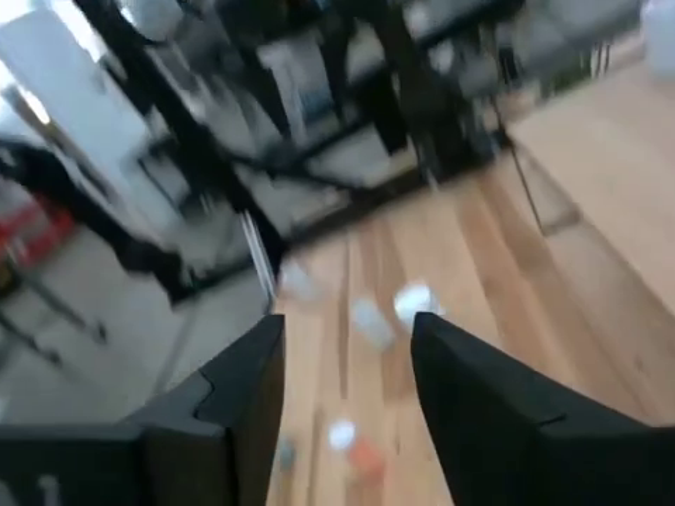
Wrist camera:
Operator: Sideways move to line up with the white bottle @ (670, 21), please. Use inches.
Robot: For the white bottle @ (670, 21): 11in to the right.
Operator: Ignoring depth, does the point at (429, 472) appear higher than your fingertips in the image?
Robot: No.
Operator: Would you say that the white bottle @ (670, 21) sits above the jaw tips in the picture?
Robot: Yes.
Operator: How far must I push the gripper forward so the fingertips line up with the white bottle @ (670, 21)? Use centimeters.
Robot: The white bottle @ (670, 21): 32cm.
